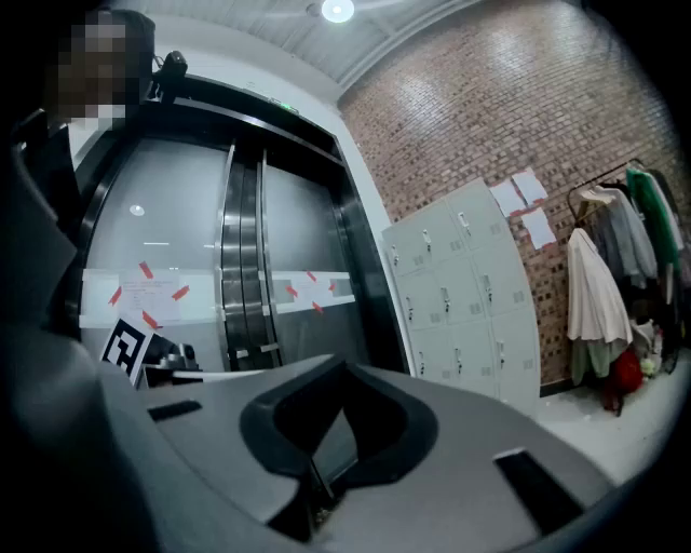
lockers pixel	(x=466, y=293)
